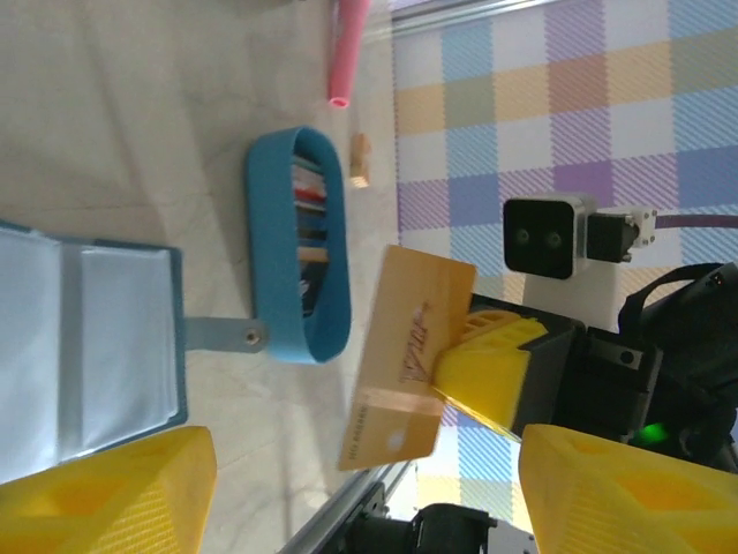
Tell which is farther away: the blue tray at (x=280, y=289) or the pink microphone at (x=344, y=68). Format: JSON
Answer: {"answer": "pink microphone"}
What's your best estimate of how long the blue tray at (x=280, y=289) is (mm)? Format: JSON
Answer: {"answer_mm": 173}
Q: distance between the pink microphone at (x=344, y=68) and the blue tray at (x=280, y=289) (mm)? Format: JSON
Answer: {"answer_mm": 297}
